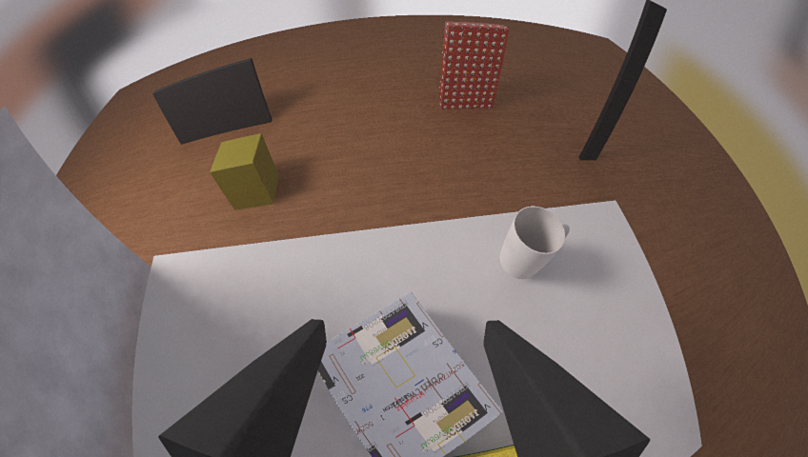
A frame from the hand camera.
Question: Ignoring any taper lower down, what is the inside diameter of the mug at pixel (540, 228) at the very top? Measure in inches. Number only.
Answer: 2.8

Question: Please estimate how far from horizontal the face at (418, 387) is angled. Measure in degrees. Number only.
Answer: 0

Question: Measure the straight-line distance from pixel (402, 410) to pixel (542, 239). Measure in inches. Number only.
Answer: 12.0

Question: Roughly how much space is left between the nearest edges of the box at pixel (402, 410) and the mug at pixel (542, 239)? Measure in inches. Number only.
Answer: 5.5

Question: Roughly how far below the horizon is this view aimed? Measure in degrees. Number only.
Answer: 56

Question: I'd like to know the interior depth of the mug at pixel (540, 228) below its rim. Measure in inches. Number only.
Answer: 3.2

